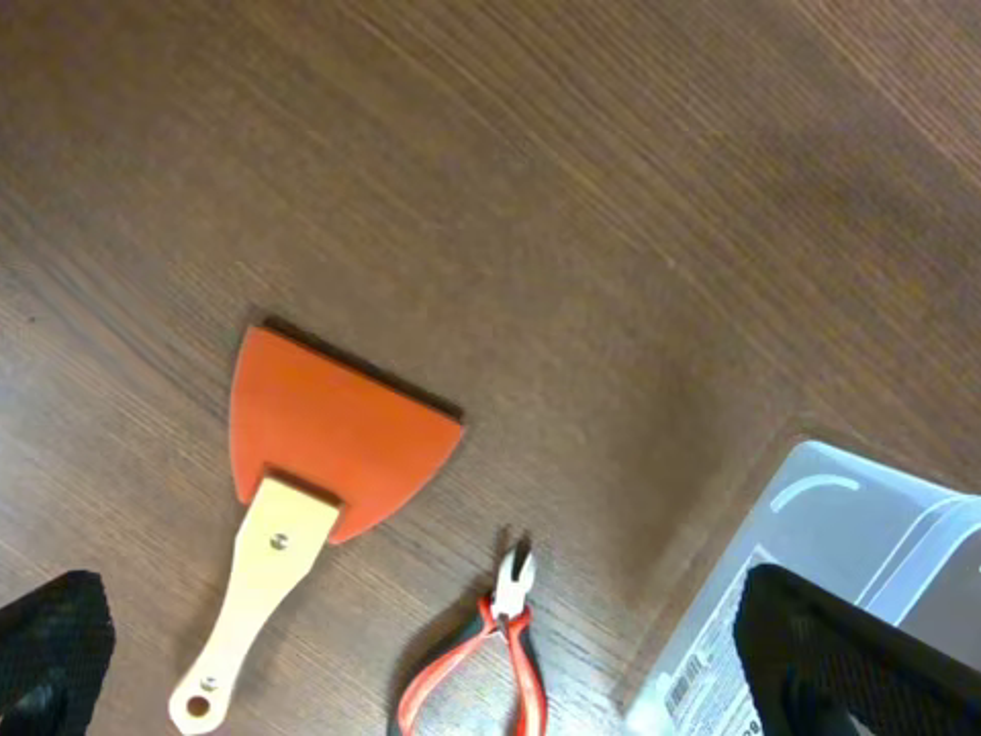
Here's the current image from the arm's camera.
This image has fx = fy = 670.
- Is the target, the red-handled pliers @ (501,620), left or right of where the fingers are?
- Horizontally, the red-handled pliers @ (501,620) is offset from the gripper to the right.
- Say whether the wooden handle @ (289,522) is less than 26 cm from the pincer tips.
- yes
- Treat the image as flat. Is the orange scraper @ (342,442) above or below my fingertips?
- In the image, the orange scraper @ (342,442) is above the fingertips.
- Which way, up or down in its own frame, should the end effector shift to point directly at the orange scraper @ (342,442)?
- In the gripper's own frame, the vertical direction toward the orange scraper @ (342,442) is down.
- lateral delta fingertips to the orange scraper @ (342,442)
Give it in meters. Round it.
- Compared with the fingertips, the orange scraper @ (342,442) sits off to the side by 0.04 m left.
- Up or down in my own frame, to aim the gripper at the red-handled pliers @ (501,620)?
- In the gripper's own frame, pointing straight at the red-handled pliers @ (501,620) requires the gripper to move down.
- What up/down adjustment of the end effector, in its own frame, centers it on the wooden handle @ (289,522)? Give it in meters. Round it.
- In the gripper frame, the vertical correction needed to align with the wooden handle @ (289,522) is 0.11 m down.
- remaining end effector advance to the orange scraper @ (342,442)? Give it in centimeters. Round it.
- The fingertips would draw level with the orange scraper @ (342,442) after a forward move of 16 cm.
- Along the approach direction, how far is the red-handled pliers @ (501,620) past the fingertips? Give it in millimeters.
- Depth-wise, along the approach, the red-handled pliers @ (501,620) lies in front of the fingers by 146 mm.
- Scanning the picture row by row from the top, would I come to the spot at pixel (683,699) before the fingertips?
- No.
